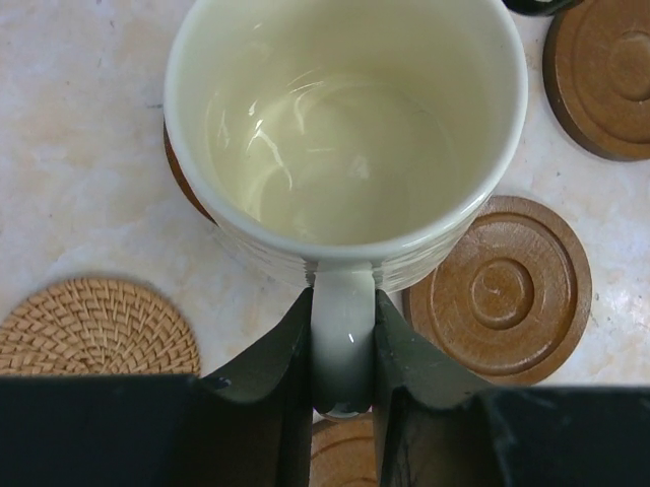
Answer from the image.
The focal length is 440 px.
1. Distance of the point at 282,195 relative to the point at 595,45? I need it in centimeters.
21.0 cm
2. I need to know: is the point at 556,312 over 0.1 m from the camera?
yes
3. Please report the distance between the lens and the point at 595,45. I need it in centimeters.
24.0 cm
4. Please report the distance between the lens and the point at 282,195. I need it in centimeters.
15.8 cm
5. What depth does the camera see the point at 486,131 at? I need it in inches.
4.9 in
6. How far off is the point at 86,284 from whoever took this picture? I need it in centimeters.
22.0 cm
